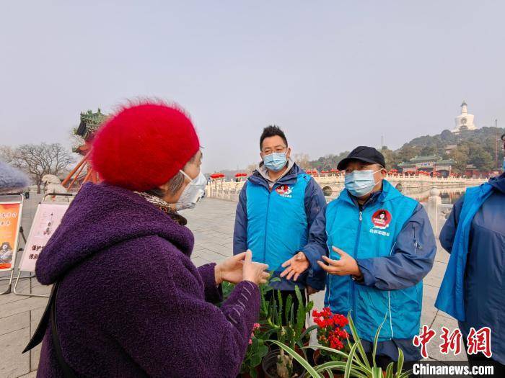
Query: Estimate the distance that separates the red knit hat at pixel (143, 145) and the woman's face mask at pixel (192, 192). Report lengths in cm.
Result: About 21.2cm apart.
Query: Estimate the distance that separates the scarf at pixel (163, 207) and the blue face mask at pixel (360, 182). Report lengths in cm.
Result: About 85.2cm apart.
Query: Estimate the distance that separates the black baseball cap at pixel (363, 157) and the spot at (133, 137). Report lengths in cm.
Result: About 93.4cm apart.
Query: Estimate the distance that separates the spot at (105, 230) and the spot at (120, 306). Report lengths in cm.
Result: About 14.4cm apart.
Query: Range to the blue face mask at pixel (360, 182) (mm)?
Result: Approximately 1240mm.
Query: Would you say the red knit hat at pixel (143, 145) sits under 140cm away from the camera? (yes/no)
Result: Yes.
